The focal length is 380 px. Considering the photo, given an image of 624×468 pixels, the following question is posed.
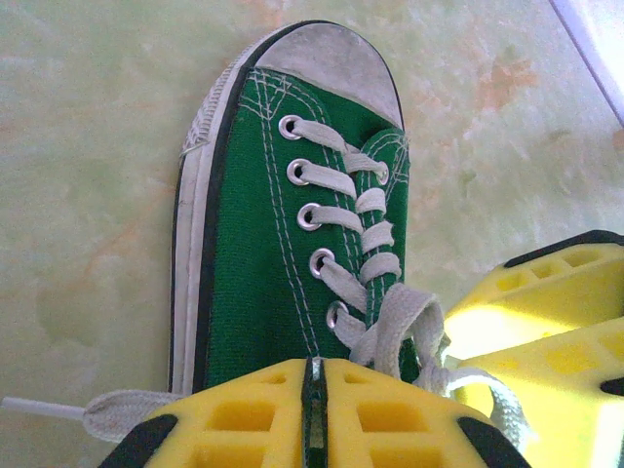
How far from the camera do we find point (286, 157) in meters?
0.13

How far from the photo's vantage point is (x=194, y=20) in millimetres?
170

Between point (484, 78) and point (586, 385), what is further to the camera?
point (484, 78)

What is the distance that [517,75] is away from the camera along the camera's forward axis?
0.36m

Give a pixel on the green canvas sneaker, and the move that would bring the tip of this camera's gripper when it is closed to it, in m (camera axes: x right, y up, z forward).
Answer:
[263,253], offset (-0.016, 0.024, 0.022)

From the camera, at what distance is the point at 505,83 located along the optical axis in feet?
1.12

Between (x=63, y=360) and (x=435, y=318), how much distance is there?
10.1cm

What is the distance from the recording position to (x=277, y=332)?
110 millimetres

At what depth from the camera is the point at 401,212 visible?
0.479ft

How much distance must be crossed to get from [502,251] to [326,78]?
171 millimetres

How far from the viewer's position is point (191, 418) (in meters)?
0.06

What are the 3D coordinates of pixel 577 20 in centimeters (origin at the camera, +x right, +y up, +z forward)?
(38.8, 31.1, 55.5)

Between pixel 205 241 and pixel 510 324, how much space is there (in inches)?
4.11

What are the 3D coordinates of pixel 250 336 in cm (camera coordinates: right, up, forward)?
(-1.7, -2.9, 10.7)

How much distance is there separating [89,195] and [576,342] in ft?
0.48

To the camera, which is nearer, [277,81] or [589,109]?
[277,81]

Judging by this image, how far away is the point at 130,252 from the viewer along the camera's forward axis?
0.12 meters

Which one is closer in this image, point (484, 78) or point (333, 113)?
point (333, 113)
